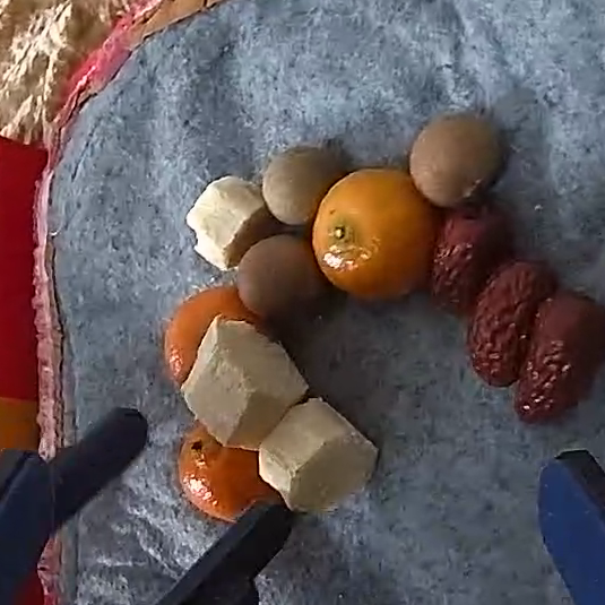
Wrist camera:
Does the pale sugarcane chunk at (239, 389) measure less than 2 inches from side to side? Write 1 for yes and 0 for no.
1
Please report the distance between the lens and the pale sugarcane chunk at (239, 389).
6.7 inches.
